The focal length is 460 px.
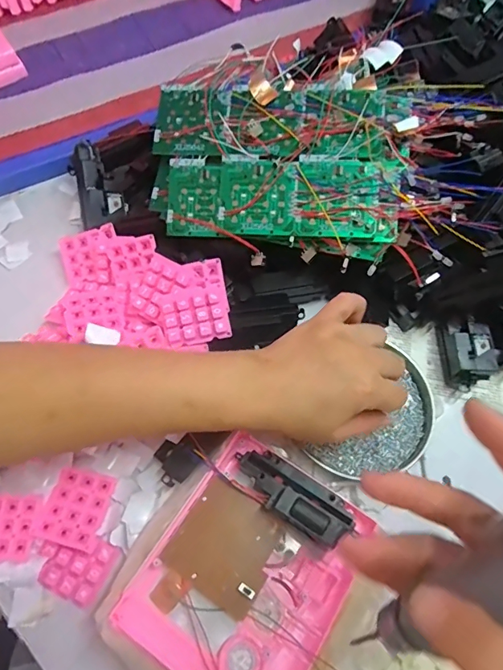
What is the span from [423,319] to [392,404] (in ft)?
0.529

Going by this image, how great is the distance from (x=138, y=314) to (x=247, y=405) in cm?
17.9

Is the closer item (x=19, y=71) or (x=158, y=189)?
(x=158, y=189)

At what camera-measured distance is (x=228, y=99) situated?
45.3cm

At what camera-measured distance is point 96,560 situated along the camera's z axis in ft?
1.209

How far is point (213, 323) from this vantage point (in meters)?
0.417

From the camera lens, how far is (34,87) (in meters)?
0.580

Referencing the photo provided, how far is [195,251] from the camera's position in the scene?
0.455m

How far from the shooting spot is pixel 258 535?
350mm

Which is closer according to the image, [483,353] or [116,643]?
[116,643]

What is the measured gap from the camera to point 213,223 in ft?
1.468

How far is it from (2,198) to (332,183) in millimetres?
371

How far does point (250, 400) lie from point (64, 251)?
289 millimetres

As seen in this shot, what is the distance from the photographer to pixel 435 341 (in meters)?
0.477

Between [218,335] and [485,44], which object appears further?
[485,44]

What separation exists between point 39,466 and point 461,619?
0.353 m

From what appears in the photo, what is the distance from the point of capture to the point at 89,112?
0.554 metres

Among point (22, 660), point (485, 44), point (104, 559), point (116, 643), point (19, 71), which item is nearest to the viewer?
point (116, 643)

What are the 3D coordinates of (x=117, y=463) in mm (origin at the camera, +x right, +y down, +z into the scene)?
(-117, 113, 403)

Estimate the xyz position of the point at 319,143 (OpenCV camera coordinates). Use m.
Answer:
(0.063, -0.177, 0.424)

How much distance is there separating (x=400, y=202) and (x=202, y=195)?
186mm

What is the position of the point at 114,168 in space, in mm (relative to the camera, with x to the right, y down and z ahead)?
(-154, -187, 517)

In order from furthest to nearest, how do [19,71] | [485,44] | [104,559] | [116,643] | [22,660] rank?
[19,71] > [485,44] > [22,660] > [104,559] > [116,643]
